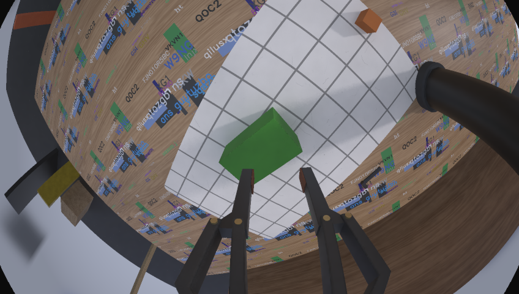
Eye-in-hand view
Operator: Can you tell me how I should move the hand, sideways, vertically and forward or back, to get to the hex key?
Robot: right by 19.0 cm, then down by 9.0 cm, then forward by 10.3 cm
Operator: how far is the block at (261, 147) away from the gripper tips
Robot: about 6.5 cm
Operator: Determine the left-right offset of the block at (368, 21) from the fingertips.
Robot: right by 12.0 cm
